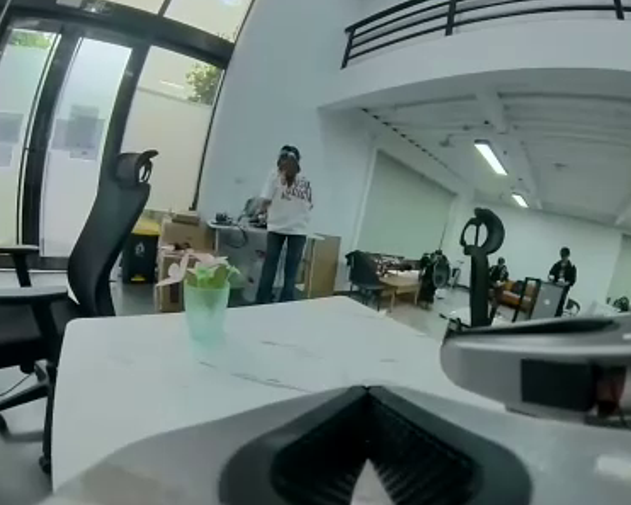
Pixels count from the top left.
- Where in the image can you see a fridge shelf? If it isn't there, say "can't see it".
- can't see it
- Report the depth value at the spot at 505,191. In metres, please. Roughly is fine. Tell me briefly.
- The spot at 505,191 sits about 3.9 m away.
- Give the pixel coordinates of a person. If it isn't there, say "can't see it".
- 284,215
